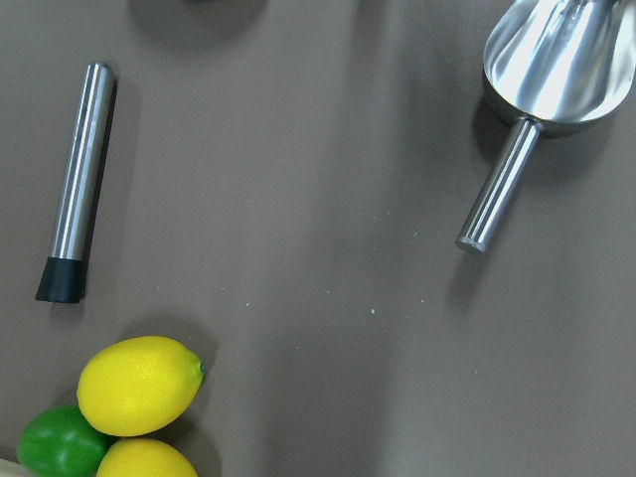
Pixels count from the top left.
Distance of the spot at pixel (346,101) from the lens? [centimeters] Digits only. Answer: 36.9
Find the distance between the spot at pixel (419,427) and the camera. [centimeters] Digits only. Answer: 32.6
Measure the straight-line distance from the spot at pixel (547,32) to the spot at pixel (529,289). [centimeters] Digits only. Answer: 18.1
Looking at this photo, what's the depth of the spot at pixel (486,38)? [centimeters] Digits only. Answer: 35.7
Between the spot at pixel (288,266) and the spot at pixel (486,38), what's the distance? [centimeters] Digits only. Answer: 23.5
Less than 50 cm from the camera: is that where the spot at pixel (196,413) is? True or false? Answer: True.
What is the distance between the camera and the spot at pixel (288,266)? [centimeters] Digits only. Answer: 35.8
